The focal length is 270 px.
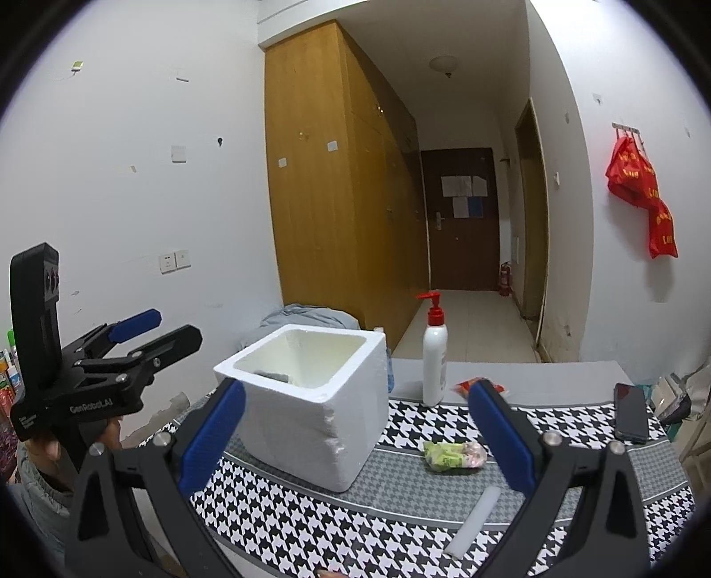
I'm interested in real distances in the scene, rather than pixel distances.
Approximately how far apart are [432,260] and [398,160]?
6.056ft

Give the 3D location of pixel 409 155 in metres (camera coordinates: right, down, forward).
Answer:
(0.608, -1.695, 2.775)

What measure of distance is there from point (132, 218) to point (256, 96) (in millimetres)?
1187

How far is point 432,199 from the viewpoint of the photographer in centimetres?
359.7

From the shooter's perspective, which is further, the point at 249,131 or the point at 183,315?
the point at 249,131

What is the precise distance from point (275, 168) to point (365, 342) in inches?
62.34

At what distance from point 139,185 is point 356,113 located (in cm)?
131.6

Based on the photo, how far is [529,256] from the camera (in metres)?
2.343

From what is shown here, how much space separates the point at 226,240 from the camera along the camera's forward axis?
134.3 centimetres

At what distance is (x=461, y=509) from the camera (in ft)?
0.782

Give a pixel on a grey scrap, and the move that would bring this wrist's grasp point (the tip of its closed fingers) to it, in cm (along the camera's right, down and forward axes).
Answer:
(272,376), offset (-10.1, 5.1, 17.6)

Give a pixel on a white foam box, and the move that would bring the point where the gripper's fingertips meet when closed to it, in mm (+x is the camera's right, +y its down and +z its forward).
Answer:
(310,413), offset (-46, 74, 123)

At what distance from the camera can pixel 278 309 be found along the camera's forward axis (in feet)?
5.907

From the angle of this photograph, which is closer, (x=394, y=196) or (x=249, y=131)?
(x=249, y=131)

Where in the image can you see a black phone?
(629, 412)

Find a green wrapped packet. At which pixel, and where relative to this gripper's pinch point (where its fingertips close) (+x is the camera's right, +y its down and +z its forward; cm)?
[453, 454], offset (12.4, 16.0, 16.8)

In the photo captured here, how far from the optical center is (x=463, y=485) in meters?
0.273

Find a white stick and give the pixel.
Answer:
(473, 526)

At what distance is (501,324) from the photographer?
2528 mm

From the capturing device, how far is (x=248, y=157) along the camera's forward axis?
140.9 cm

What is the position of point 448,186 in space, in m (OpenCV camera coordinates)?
(1.296, -1.629, 3.447)

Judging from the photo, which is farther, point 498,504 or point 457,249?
point 457,249
